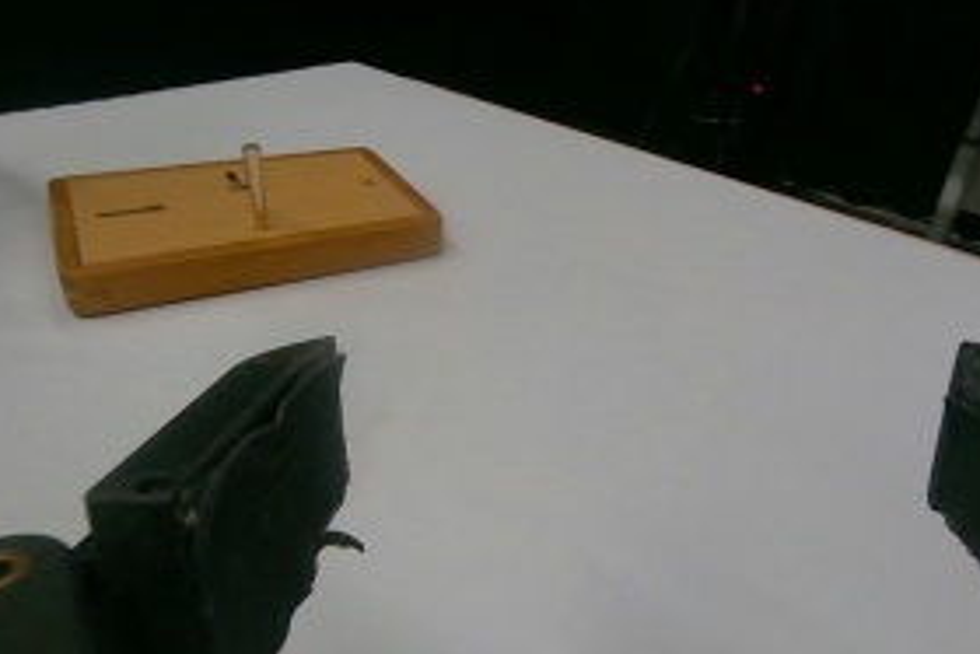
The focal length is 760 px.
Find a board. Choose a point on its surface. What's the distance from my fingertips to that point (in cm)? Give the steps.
Where the fingertips would meet: at (622, 393), depth ~ 11.2 cm
Board: at (243, 225), depth ~ 36.0 cm
Forward = object depth - fingertip depth = 36.0 - 11.2 = 24.8 cm
Right of the fingertips ~ -16.0 cm
Down from the fingertips ~ -6.5 cm
Distance = sqrt(forward**2 + right**2 + down**2) = sqrt(24.8**2 + (-16.0)**2 + (-6.5)**2) = 30.2 cm
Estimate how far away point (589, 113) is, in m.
1.869
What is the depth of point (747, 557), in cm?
23.9
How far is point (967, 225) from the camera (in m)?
1.802
